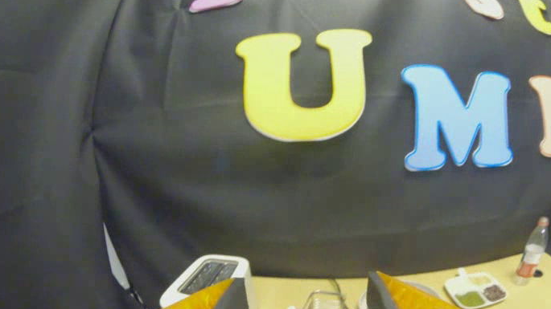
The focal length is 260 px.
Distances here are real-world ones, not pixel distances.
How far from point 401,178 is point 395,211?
105mm

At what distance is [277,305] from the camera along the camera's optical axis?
1.834 feet

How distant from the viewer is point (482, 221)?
1.886 feet

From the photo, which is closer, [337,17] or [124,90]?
[337,17]

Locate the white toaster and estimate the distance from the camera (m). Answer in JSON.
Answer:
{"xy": [204, 277], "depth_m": 0.467}

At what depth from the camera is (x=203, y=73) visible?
0.696m

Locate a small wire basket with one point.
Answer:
(323, 307)

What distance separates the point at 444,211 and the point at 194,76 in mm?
850

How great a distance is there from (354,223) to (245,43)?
0.650 m

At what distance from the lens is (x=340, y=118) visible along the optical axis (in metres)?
0.629

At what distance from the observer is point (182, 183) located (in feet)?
2.355

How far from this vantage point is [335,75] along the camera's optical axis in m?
0.630

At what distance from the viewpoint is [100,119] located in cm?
76.0

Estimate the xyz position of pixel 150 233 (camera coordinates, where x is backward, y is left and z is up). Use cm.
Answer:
(-76.3, 42.9, -29.4)

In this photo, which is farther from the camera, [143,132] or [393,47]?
[143,132]

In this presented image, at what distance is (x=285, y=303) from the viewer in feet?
1.854

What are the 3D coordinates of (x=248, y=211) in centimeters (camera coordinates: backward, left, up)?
(-69.2, 7.7, -17.8)

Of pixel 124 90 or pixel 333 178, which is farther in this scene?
pixel 124 90

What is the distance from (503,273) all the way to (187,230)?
1.023 meters
